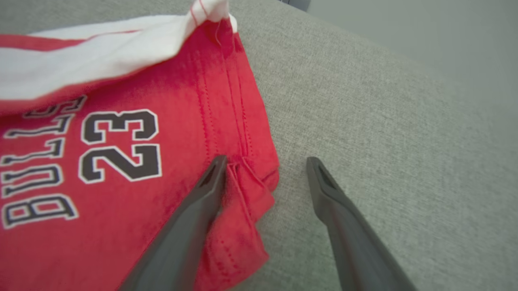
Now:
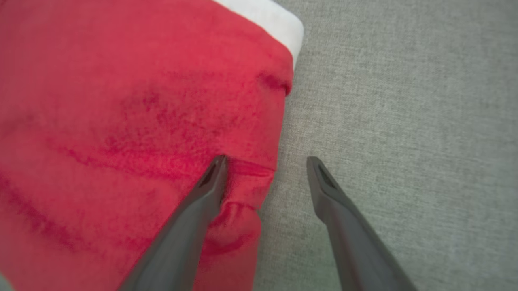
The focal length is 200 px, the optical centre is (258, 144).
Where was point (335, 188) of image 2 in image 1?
on the gripper
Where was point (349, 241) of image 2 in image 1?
on the gripper
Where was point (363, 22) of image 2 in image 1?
[295, 219]
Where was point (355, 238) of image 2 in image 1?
on the gripper
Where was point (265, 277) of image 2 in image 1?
out of view
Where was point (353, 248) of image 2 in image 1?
on the gripper
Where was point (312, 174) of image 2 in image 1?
on the gripper
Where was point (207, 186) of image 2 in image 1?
on the gripper
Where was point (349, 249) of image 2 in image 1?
on the gripper
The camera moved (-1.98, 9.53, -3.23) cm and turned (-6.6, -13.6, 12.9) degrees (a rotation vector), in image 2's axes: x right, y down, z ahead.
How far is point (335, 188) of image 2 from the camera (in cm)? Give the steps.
Match in image 1: it moves with the camera, so can't triangulate
Depth by eye ≈ 8.3 cm
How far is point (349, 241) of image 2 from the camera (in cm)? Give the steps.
Match in image 1: it moves with the camera, so can't triangulate
Depth by eye ≈ 6.3 cm
